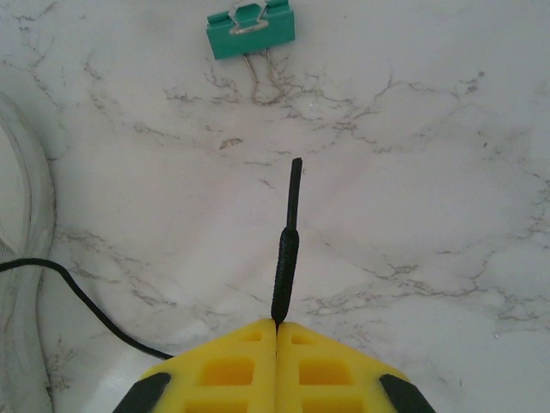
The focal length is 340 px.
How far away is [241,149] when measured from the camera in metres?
0.21

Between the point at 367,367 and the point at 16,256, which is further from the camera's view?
the point at 16,256

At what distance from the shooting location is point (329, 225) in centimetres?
20.7

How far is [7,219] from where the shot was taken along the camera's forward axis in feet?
0.60

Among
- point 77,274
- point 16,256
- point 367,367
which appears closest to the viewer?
point 367,367

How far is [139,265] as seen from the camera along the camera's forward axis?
0.21 m

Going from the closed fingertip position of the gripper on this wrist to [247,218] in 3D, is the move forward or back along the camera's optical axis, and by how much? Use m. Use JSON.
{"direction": "forward", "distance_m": 0.116}

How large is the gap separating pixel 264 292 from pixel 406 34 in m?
0.18

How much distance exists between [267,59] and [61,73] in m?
0.13

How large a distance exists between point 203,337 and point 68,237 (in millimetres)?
108

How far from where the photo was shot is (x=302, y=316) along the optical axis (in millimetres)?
207

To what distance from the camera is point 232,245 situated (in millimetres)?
210

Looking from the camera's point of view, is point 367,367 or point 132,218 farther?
point 132,218

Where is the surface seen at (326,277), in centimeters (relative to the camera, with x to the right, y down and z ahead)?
(3.2, 4.1, 20.6)

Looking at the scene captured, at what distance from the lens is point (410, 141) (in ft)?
0.67

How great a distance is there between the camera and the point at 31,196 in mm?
198

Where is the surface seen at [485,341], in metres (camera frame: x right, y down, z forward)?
(0.127, 0.079, 0.201)

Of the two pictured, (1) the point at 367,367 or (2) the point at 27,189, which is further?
(2) the point at 27,189

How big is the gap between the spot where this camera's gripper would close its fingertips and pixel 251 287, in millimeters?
117

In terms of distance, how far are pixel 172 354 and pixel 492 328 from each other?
0.20 m

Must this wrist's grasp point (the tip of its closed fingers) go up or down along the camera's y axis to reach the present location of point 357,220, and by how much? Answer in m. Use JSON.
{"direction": "up", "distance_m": 0.029}

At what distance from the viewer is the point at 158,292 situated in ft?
0.69

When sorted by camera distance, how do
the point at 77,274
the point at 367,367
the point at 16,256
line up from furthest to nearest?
the point at 77,274
the point at 16,256
the point at 367,367

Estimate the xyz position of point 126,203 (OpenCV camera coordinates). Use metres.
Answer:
(-0.094, -0.004, 0.213)

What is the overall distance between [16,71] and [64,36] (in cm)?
3.9

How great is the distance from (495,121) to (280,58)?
13.6 cm

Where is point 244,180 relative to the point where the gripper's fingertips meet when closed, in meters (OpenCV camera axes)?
(-0.019, -0.054, 0.116)
